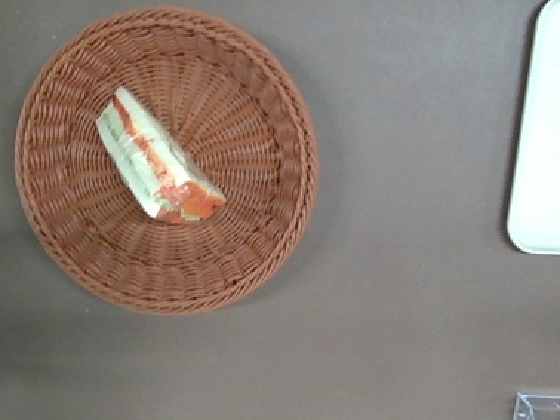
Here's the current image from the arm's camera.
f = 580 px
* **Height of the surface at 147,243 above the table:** 15 mm
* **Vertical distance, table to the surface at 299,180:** 48 mm
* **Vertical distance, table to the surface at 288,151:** 30 mm
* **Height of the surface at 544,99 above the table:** 0 mm
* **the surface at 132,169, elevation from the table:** 109 mm
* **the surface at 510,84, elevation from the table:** 0 mm
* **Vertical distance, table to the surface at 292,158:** 35 mm
